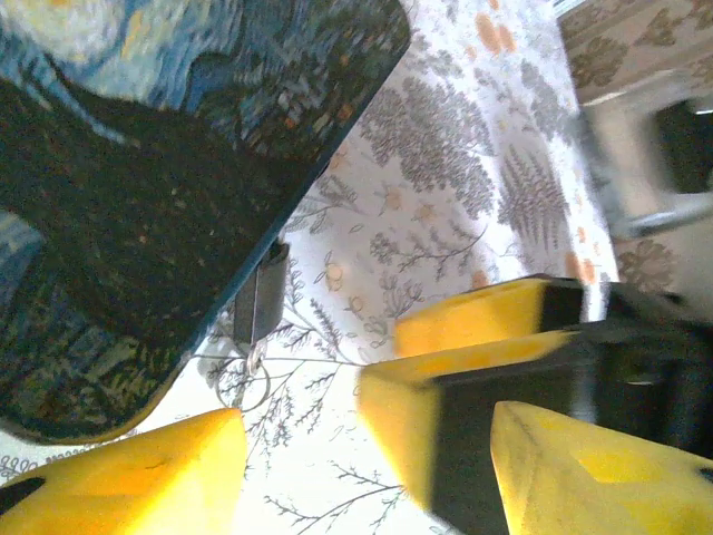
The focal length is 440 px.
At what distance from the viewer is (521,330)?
0.170 metres

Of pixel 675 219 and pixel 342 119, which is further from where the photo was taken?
pixel 342 119

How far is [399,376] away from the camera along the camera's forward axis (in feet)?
0.390

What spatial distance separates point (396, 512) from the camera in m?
0.206

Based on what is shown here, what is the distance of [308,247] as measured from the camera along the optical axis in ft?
0.667

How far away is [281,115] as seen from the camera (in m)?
0.117

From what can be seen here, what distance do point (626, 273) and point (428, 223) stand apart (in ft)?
1.359

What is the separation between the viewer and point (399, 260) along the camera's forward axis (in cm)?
24.6

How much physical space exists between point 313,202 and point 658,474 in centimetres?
17.6

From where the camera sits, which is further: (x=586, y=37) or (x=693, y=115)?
(x=586, y=37)

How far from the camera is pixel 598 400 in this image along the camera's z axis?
3.96 inches

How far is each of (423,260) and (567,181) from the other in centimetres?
28.5

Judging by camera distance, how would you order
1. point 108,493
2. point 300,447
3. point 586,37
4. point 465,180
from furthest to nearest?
point 586,37, point 465,180, point 300,447, point 108,493

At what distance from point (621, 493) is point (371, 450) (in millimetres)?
161

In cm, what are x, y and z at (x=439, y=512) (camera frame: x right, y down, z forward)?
(2.0, 6.2, 10.9)

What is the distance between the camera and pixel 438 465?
0.107 m

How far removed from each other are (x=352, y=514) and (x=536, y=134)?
0.384 meters

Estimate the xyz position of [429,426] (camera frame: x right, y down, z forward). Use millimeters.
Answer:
(17, 38, 105)

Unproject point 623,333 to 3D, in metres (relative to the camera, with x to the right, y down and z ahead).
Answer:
(0.065, 0.016, 0.106)

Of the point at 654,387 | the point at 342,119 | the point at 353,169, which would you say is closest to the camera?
the point at 654,387

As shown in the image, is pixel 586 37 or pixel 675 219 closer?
pixel 675 219

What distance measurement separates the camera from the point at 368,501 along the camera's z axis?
0.197m

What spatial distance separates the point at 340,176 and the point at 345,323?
7.7 cm
